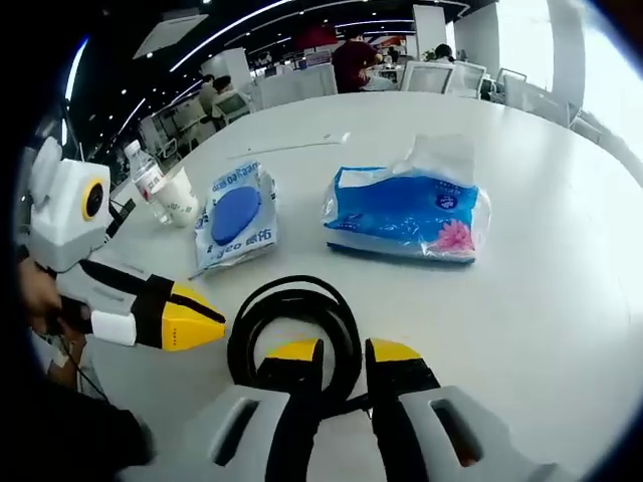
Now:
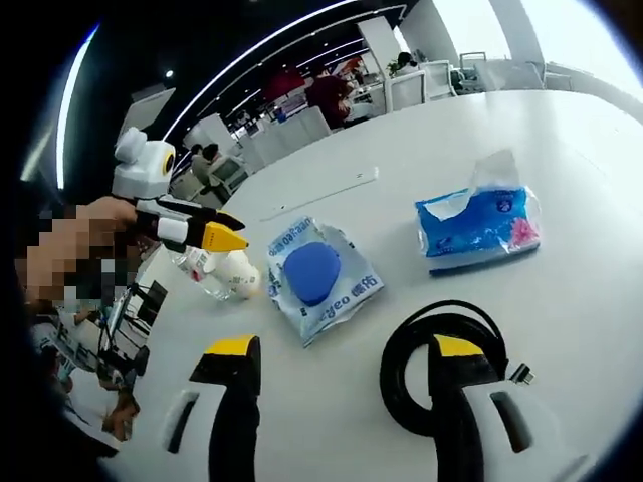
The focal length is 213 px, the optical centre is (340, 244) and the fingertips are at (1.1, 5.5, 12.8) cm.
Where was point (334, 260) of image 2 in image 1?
[253, 207]
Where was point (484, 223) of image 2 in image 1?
[410, 212]
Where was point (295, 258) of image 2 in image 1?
[228, 197]
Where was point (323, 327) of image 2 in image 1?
[209, 265]
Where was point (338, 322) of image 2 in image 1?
[222, 265]
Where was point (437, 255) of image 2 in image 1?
[337, 228]
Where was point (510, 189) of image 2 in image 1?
[458, 184]
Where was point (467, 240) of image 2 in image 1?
[380, 223]
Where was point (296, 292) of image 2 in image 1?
[212, 229]
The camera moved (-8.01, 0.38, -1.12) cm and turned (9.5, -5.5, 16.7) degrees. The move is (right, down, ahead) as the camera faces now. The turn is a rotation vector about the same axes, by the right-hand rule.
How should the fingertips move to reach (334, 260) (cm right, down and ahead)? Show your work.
In image 1: (253, 207)
Lens distortion: too large to triangulate
Depth ≈ 27.0 cm
Right of the camera = (x − centre x) × depth / focal length = (334 − 340) × 27.0 / 213 = -0.8 cm
Down from the camera = (y − centre y) × depth / focal length = (260 − 244) × 27.0 / 213 = 2.0 cm
Offset = (right, down, depth) − fingertips = (-0.8, 2.0, 27.0) − (1.1, 5.5, 12.8) = (-1.9, -3.5, 14.2) cm
Is that point where the fingertips would close? no
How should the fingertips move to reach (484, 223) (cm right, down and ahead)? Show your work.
In image 1: (410, 212)
Lens distortion: too large to triangulate
Depth ≈ 18.5 cm
Right of the camera ≈ 15.1 cm
Down from the camera ≈ -2.2 cm
Offset = (right, down, depth) − fingertips = (15.1, -2.2, 18.5) − (1.1, 5.5, 12.8) = (14.0, -7.7, 5.7) cm
Is that point where the fingertips would close? no
